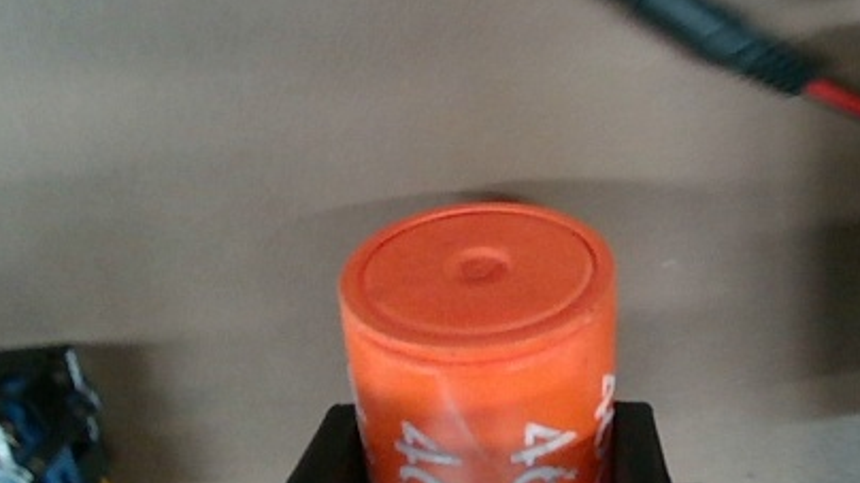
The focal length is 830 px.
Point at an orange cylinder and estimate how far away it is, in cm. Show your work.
Location: (477, 307)
Edges: (360, 421), (609, 421)
Apparent span = 609 - 360 = 249 px
Physical span ≈ 4.3 cm
Depth = focal length · physical span / apparent span = 830 · 4.3 / 249 = 14.3 cm
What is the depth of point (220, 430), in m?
0.19
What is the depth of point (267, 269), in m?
0.18
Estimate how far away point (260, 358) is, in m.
0.18
